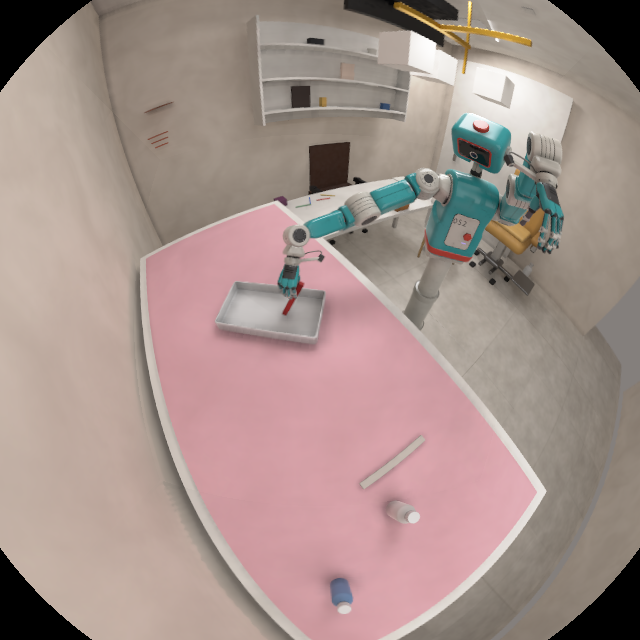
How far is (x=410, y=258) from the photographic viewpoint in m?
2.616

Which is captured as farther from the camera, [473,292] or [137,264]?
[473,292]

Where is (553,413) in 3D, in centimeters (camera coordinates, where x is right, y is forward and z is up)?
(237.9, 142.8, -95.2)

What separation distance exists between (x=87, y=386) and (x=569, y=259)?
4.310 metres

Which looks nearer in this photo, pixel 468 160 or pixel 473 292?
pixel 468 160

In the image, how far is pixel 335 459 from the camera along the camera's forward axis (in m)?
0.496

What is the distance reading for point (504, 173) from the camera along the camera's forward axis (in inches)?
83.04

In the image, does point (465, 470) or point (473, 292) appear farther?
point (473, 292)

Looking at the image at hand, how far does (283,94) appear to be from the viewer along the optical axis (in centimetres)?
137.4

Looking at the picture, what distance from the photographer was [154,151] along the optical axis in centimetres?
128.3

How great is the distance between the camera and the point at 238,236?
3.287ft

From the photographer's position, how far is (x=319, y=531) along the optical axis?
1.274ft

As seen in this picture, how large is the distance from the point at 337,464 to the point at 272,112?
7.244 ft

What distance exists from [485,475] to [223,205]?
271.0cm

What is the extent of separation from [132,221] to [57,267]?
1.100 m

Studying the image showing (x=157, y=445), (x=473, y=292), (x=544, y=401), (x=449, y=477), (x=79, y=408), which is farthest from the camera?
(x=473, y=292)

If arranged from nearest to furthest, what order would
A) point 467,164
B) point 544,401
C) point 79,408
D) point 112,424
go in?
point 79,408 → point 112,424 → point 544,401 → point 467,164

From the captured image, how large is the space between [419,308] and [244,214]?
38.98 inches

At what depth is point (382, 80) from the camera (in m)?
1.563

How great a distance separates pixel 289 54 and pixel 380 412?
2546 millimetres

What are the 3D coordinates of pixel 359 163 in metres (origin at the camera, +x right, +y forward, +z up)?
(0.508, 2.560, 2.014)

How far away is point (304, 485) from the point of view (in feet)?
1.501

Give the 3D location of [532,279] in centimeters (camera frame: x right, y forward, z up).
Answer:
(324.2, 254.7, 61.8)
